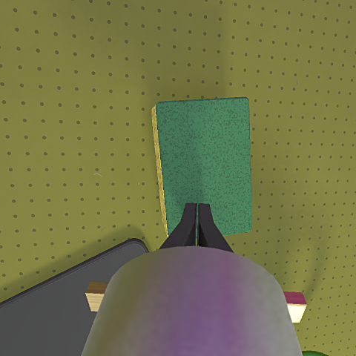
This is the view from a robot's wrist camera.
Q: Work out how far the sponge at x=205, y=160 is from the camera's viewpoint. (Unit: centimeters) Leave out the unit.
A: 15.0
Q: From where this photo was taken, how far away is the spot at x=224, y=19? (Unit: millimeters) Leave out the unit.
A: 175
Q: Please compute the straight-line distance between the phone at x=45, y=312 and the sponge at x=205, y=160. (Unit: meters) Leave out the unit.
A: 0.158
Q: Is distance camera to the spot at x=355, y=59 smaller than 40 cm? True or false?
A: true
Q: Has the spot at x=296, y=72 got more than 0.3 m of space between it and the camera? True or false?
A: false
